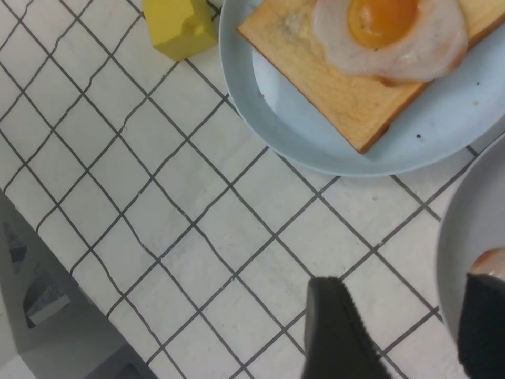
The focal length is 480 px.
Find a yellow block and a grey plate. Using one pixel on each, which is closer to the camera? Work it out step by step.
Yellow block: pixel (179, 23), depth ≈ 31.9 cm
Grey plate: pixel (480, 210), depth ≈ 27.2 cm
Compare the depths: 27.2 < 31.9
Closer: grey plate
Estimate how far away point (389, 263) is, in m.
0.29
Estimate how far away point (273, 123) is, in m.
0.32
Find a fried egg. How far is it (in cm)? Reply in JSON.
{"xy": [385, 37], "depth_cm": 27.7}
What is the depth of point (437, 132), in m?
0.28
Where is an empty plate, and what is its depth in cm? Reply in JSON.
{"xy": [296, 131], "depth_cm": 31.8}
